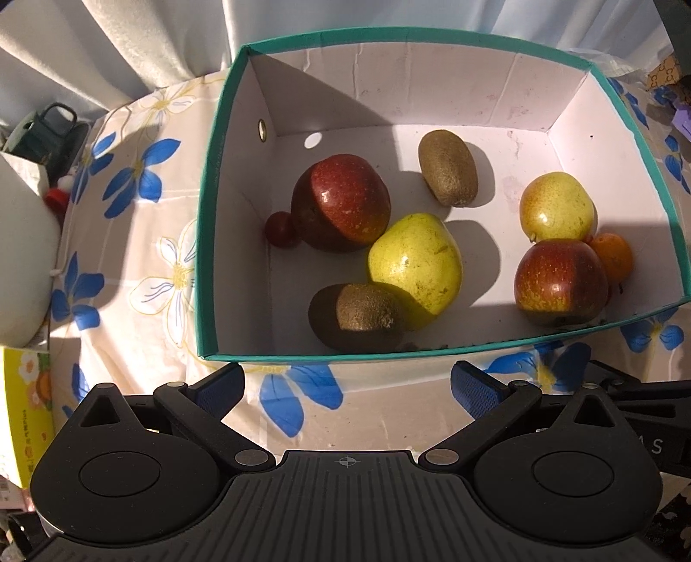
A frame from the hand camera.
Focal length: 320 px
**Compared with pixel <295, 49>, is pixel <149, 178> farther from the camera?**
Yes

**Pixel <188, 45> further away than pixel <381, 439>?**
Yes

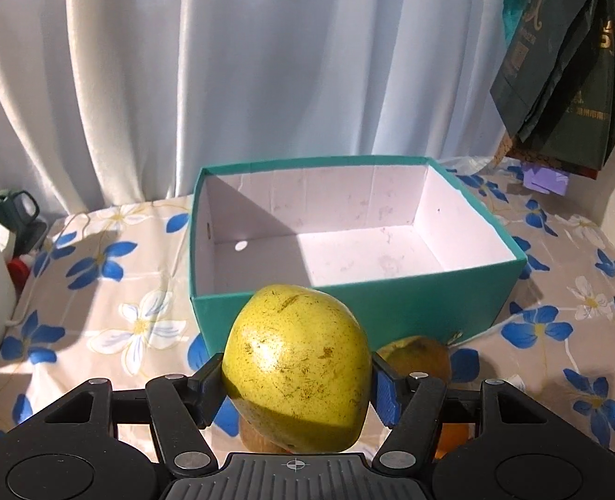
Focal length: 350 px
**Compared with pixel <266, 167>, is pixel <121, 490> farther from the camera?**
No

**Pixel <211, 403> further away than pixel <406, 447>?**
Yes

